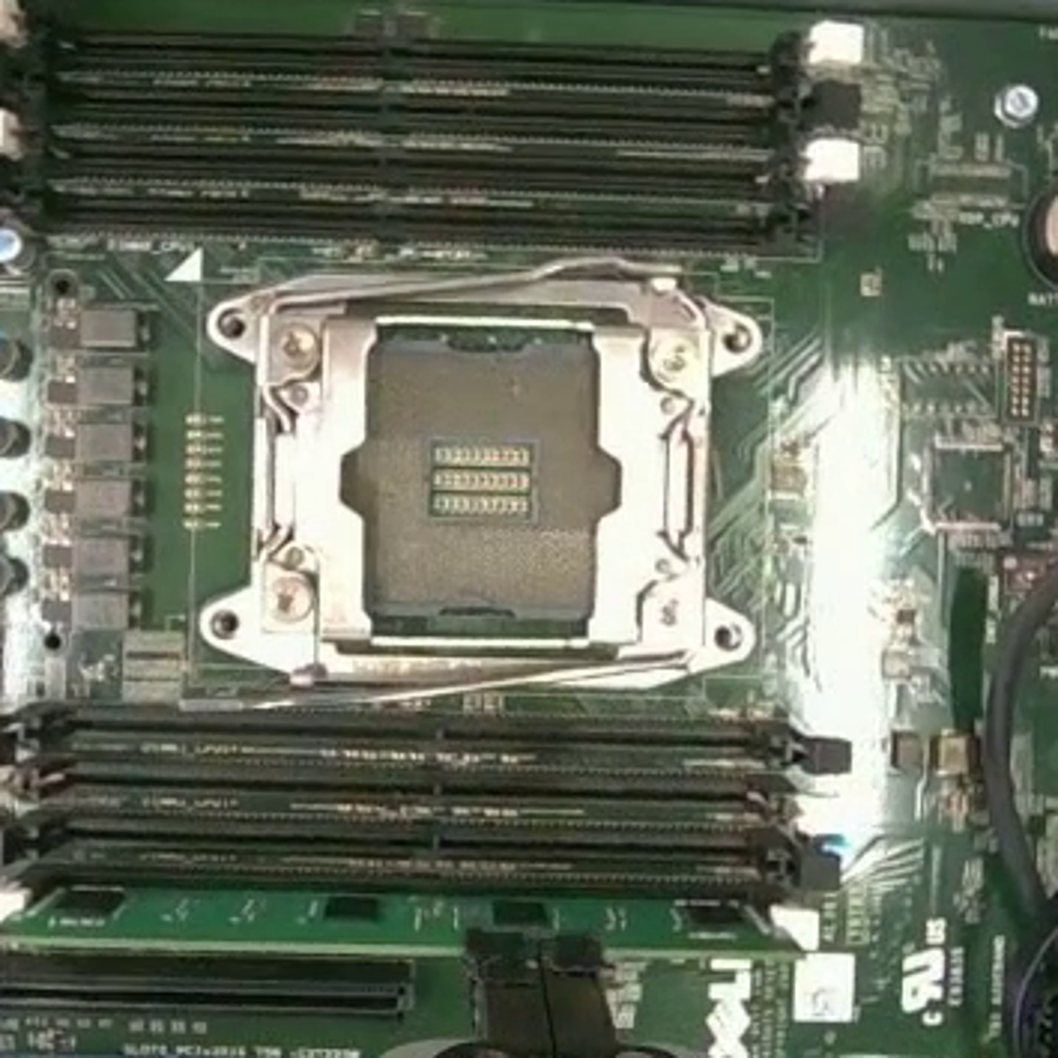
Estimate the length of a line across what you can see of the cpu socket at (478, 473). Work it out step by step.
True span ≈ 8.3 cm
Opposite edges: (255, 473), (706, 473)
Span in the image = 706 - 255 = 451 px
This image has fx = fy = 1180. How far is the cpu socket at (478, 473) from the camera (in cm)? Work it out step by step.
Depth = focal length · true span / span in the image = 1180 · 8.3 / 451 = 21.7 cm
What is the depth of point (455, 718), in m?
0.220
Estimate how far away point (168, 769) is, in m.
0.219
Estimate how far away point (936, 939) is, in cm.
22.4
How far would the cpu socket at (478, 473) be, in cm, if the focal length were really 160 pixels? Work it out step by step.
Depth = focal length · true span / span in the image = 160 · 8.3 / 451 = 2.9 cm
